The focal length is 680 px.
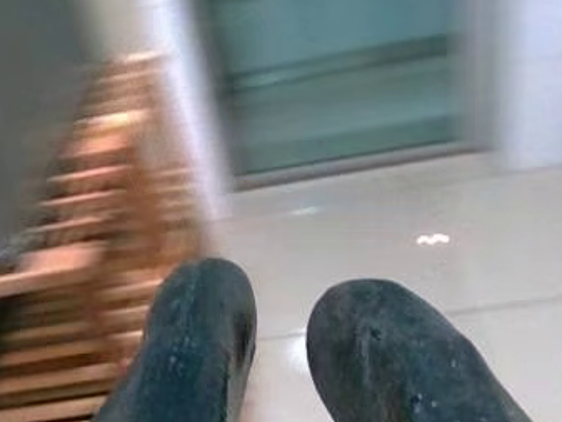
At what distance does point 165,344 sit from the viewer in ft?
0.230

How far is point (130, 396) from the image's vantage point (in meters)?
0.063

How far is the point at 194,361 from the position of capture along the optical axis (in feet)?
0.222

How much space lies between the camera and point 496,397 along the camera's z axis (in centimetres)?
6.7

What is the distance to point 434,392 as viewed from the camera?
66mm

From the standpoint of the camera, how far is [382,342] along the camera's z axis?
0.077m

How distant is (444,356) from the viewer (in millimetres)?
72

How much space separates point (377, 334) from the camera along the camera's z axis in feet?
0.261

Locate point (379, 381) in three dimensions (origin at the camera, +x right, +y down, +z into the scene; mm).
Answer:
(11, 19, 73)

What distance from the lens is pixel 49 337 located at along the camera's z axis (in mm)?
756
